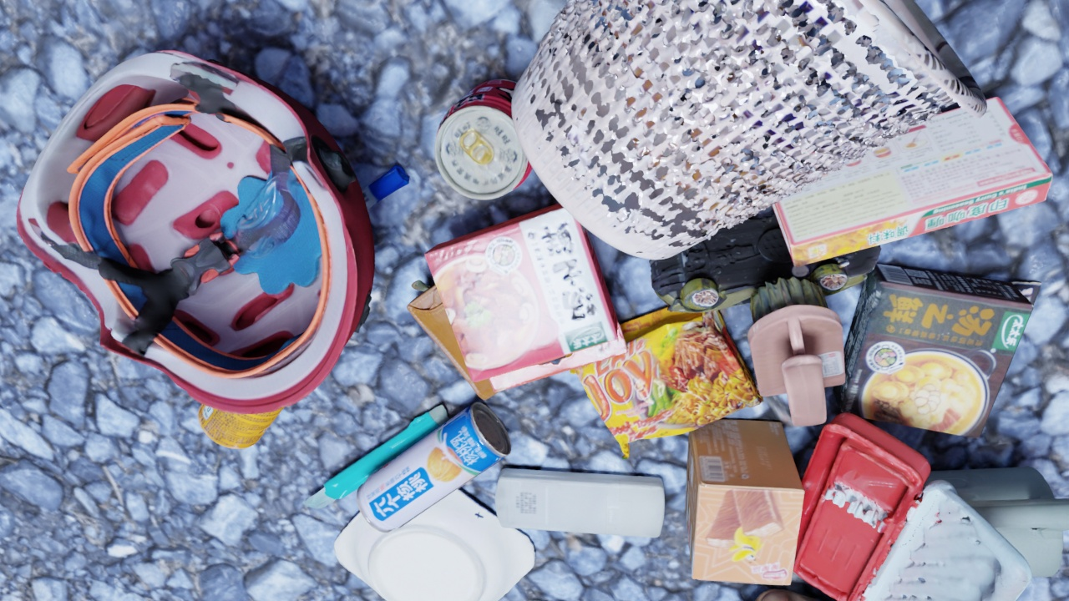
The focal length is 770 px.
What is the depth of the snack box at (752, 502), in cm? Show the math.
Edge pixels: (745, 419), (745, 583)
True span ~ 13.3 cm
Span in pixels = 583 - 419 = 164 px
Depth = focal length * true span / span in pixels = 770 * 13.3 / 164 = 62.4 cm
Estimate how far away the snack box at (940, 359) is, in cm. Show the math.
Edge pixels: (849, 332), (1011, 361)
True span ~ 12.3 cm
Span in pixels = sqrt((1011 - 849)**2 + (361 - 332)**2) = 165 px
Depth = focal length * true span / span in pixels = 770 * 12.3 / 165 = 57.4 cm
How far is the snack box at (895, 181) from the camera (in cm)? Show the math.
Edge pixels: (778, 222), (1035, 148)
True span ~ 17.7 cm
Span in pixels = sqrt((1035 - 778)**2 + (222 - 148)**2) = 267 px
Depth = focal length * true span / span in pixels = 770 * 17.7 / 267 = 51.0 cm
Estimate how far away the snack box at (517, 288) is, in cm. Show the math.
Edge pixels: (415, 318), (595, 256)
True span ~ 14.0 cm
Span in pixels = sqrt((595 - 415)**2 + (318 - 256)**2) = 190 px
Depth = focal length * true span / span in pixels = 770 * 14.0 / 190 = 56.7 cm
